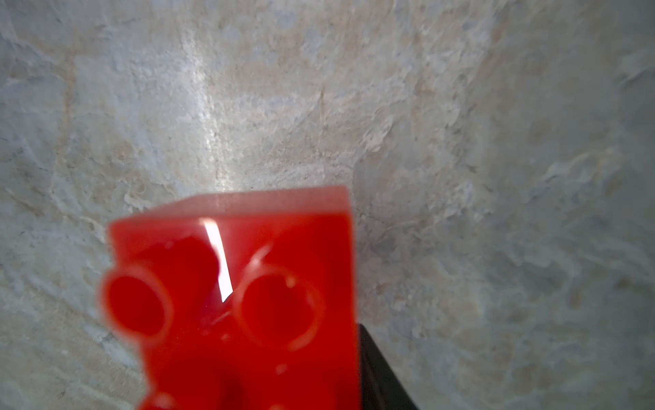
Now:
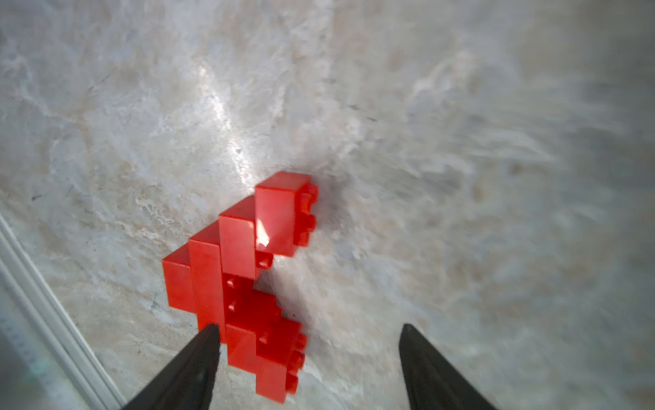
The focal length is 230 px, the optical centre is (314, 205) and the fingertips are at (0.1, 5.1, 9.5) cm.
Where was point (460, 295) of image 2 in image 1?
[518, 399]
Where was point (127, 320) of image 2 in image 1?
[57, 349]
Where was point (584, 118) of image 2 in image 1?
out of view
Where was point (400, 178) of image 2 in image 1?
[497, 261]
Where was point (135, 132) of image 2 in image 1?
[155, 107]
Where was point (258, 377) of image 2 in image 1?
out of view
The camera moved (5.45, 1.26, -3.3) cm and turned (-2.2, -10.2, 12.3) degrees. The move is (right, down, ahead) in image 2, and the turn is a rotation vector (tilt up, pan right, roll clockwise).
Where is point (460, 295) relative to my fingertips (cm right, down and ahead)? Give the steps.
In image 1: (518, 399)
Lens distortion: small
With the camera's turn undone = (518, 399) rotated by (2.2, 10.2, -12.3) degrees = (644, 364)
Parallax in x = 644 − 460 = 184 px
Pixels from centre = 644 − 314 = 330 px
Depth = (focal length × move right − pixels from centre × move ahead) / parallax = (230 × 5.45 − 330 × (-3.3)) / 184 = (1253.5 − (-1089)) / 184 = 2342.5 / 184 = 12.7 cm
Right of the camera ≈ 8.1 cm
Down from the camera ≈ 4.7 cm
From the fingertips = (right, down, depth) − fingertips = (8.1, 4.7, 12.7) − (0.1, 5.1, 9.5) = (8.0, -0.4, 3.2) cm
Would the fingertips close on that exact spot? no
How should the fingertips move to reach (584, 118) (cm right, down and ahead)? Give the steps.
In image 1: out of view, so can't triangulate
Depth ≈ 9.3 cm
Right of the camera ≈ 11.0 cm
Down from the camera ≈ -3.3 cm
From the fingertips = (right, down, depth) − fingertips = (11.0, -3.3, 9.3) − (0.1, 5.1, 9.5) = (10.9, -8.4, -0.2) cm
Would the fingertips close on that exact spot? no
